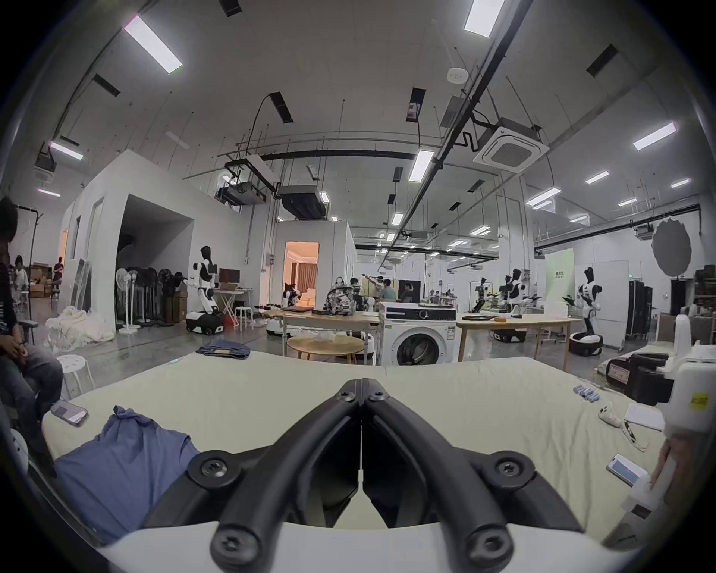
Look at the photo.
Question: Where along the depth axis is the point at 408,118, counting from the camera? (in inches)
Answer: 165.2in

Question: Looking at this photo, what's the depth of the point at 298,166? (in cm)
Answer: 679.0cm

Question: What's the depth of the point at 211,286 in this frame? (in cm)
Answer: 332.6cm

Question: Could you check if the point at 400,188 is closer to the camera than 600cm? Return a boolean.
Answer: false

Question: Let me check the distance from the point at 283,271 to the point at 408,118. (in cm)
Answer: 579.6cm

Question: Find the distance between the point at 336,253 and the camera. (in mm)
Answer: 6645mm

